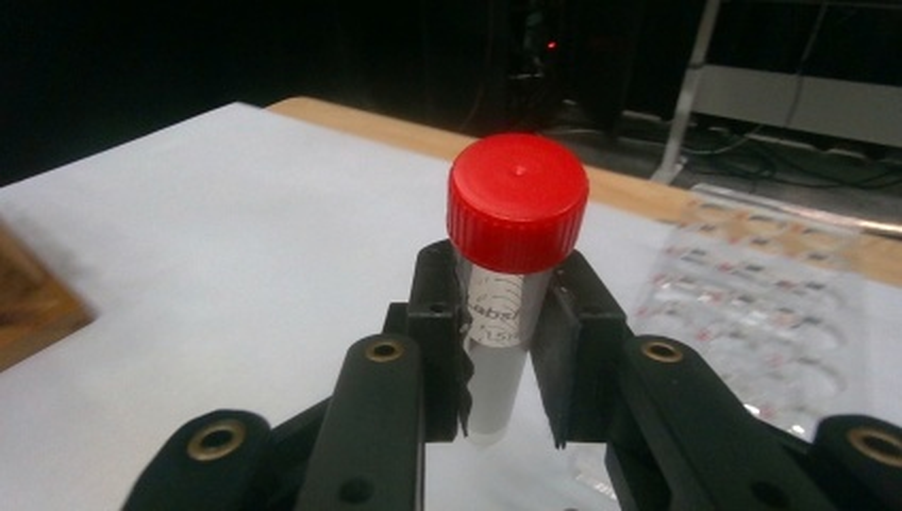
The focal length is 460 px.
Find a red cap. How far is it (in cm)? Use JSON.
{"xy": [518, 184], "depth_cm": 5.6}
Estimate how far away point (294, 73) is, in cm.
141.7
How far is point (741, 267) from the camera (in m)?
0.211
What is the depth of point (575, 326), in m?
0.070
